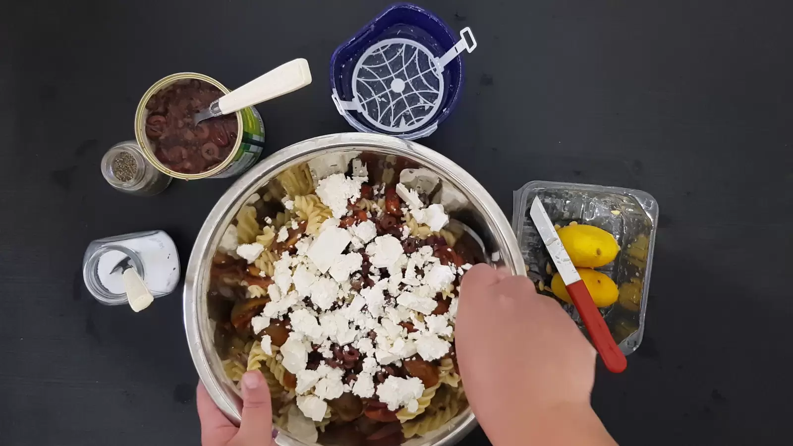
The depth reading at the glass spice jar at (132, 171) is 0.61 m.
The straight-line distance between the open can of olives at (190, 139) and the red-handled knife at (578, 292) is 0.41 m.
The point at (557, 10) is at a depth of 0.65 m.
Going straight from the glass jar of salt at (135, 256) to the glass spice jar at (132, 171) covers 0.09 m.
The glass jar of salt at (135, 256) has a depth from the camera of 0.59 m.
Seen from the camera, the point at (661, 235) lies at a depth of 0.67 m.
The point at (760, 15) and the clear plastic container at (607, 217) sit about 0.30 m from each other.
